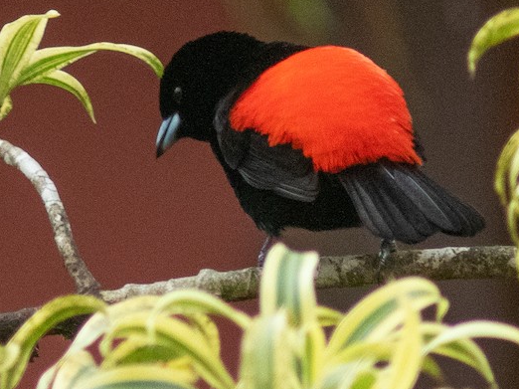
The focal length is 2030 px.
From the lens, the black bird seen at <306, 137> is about 93.4 cm away.
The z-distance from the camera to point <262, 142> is 96.1 cm.
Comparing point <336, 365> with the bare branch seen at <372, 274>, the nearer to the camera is point <336, 365>.
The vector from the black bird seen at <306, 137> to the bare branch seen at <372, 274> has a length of 14.4 cm.
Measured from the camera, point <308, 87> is 94.8 cm away.
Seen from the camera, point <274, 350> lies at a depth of 58.4 cm.
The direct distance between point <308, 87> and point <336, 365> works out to 35.2 cm.
